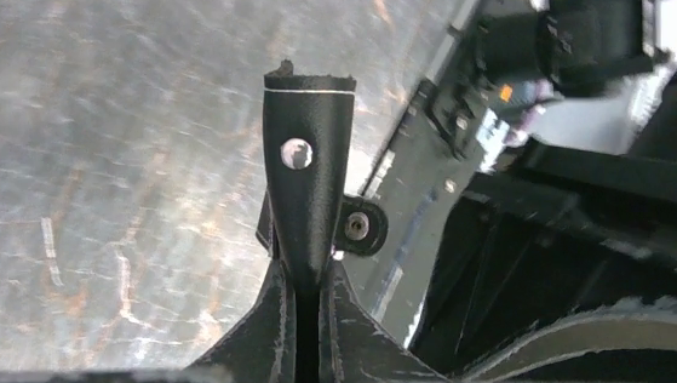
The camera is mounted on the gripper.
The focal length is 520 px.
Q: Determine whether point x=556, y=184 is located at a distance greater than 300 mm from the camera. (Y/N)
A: N
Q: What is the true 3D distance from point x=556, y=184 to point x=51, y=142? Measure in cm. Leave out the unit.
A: 22.0
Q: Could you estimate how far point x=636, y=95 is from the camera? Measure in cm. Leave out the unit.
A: 80.8
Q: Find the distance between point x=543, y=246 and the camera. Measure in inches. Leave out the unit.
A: 6.0
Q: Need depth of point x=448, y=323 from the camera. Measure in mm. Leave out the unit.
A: 175
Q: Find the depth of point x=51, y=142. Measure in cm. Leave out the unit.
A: 24.4
